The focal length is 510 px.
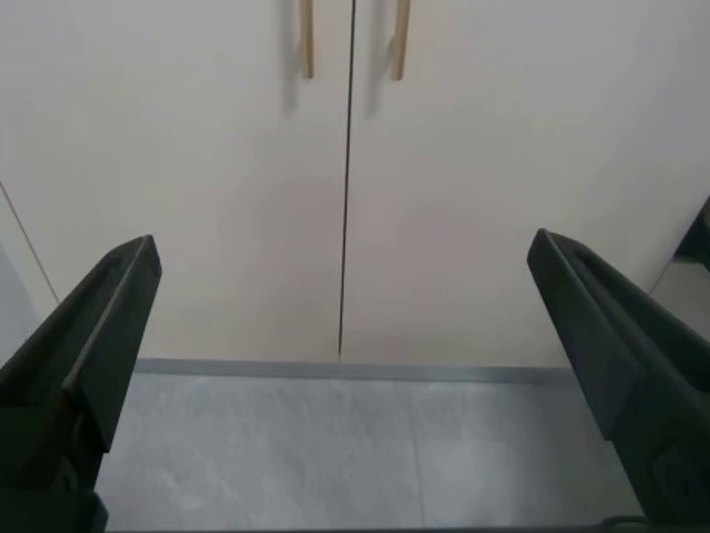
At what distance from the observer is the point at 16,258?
0.611 meters

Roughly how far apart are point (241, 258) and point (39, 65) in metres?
0.302

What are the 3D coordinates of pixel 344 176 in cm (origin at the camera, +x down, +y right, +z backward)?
(-10.0, -1.3, -55.8)

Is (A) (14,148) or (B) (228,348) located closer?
(A) (14,148)

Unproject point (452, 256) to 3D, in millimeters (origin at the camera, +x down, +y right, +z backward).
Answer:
(-11, 121, -640)

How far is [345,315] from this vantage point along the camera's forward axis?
70.5 centimetres

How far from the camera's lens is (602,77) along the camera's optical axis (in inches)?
19.50

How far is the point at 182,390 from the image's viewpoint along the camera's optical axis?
83.8 cm

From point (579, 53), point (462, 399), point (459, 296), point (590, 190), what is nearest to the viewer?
point (579, 53)

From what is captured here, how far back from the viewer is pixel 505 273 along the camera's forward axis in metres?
0.660

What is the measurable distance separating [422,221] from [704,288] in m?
0.390

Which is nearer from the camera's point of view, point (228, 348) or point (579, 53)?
point (579, 53)

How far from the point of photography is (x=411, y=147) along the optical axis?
537mm

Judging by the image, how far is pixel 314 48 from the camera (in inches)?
18.40

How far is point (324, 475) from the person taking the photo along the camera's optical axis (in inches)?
29.44

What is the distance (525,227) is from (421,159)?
0.163 m

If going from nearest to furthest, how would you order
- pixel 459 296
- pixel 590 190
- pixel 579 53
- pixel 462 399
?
pixel 579 53, pixel 590 190, pixel 459 296, pixel 462 399

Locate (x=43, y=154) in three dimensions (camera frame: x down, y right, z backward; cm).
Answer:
(-12.5, -34.7, -52.1)

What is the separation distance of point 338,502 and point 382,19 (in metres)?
0.633

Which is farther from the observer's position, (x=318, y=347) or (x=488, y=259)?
(x=318, y=347)

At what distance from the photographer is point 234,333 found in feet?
2.372

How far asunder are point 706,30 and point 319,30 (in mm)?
348
